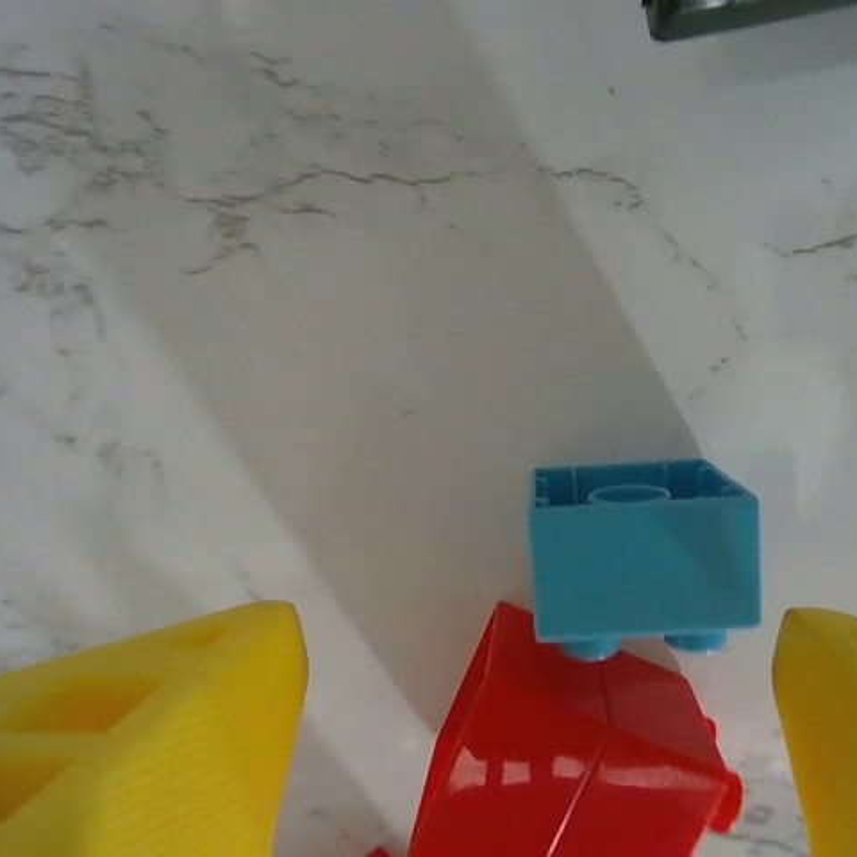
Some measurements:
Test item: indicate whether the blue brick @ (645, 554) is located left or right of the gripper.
right
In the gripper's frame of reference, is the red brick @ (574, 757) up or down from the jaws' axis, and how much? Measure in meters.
0.017 down
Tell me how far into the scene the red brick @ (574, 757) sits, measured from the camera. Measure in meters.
0.099
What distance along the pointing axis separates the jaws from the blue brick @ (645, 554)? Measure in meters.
0.006
